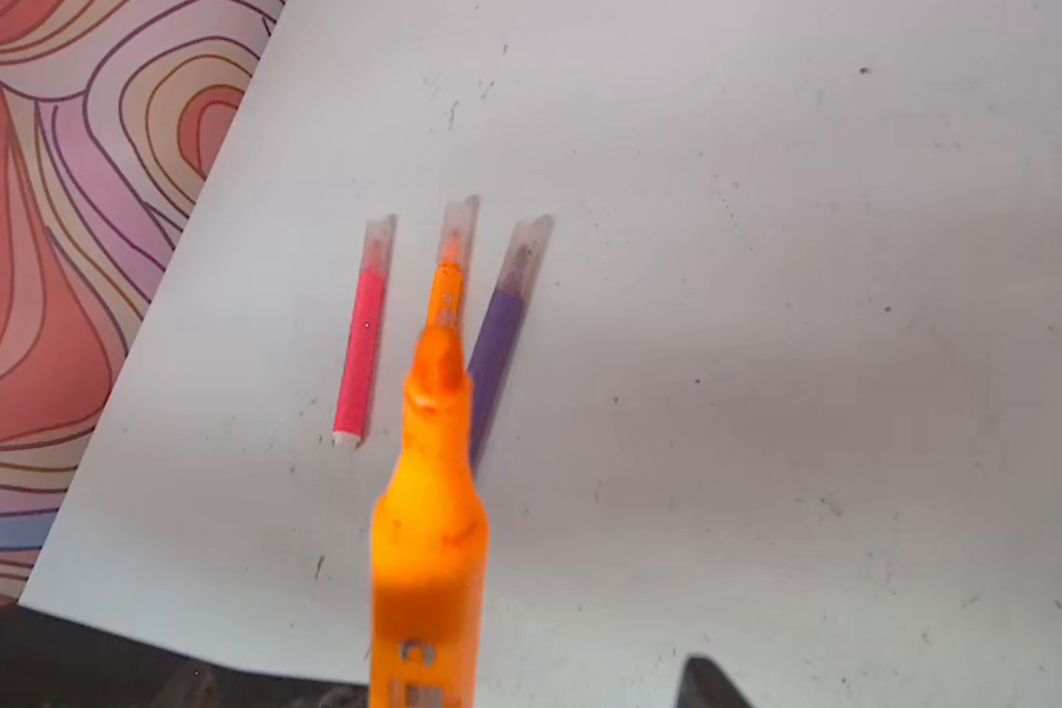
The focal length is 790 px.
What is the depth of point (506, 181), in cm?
44.2
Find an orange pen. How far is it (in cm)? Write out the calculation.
Location: (425, 512)
Edge pixels: (372, 565), (485, 567)
Apparent size = sqrt((485 - 372)^2 + (567 - 565)^2) = 113 px
Actual size ≈ 1.5 cm
Depth = focal length * actual size / apparent size = 790 * 1.5 / 113 = 10.5 cm
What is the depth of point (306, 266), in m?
0.542
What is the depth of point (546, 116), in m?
0.443
